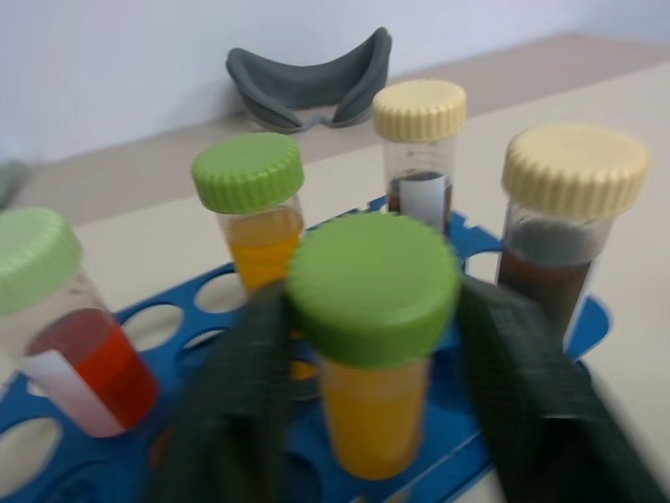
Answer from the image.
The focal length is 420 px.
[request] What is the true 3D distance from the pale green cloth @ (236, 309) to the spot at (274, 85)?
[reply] Not in view
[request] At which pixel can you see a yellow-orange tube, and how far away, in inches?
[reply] (374, 357), 3.2 inches
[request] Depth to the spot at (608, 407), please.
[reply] 2.5 inches
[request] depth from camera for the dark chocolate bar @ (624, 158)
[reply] Dark chocolate bar not visible
